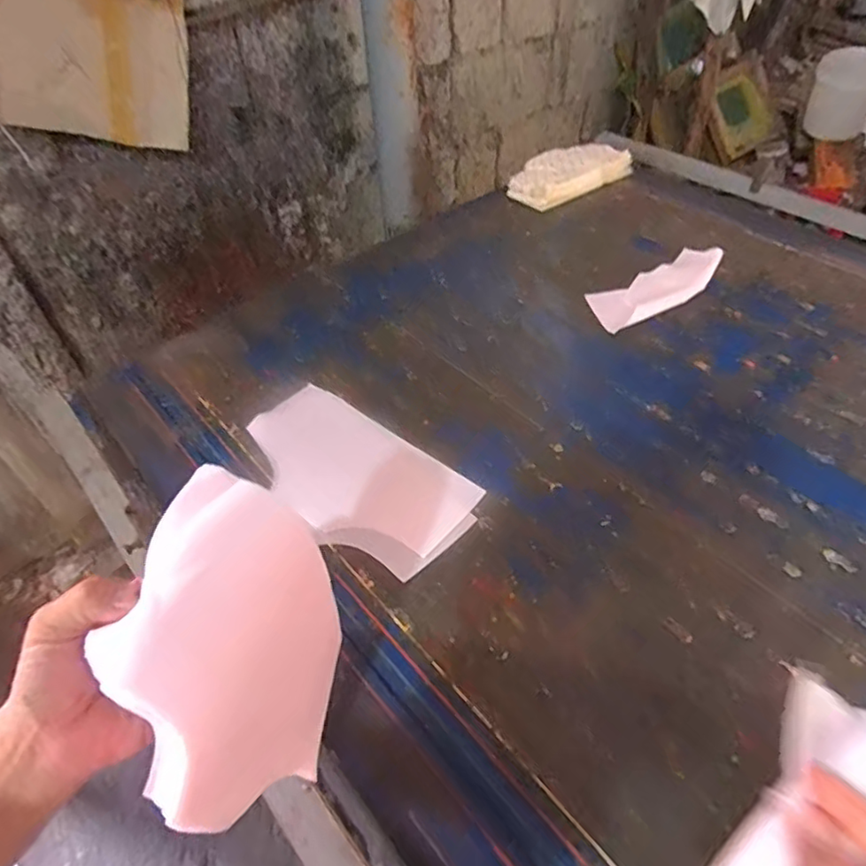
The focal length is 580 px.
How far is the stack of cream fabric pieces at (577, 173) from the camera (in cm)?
127.1
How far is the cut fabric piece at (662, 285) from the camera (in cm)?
99.2
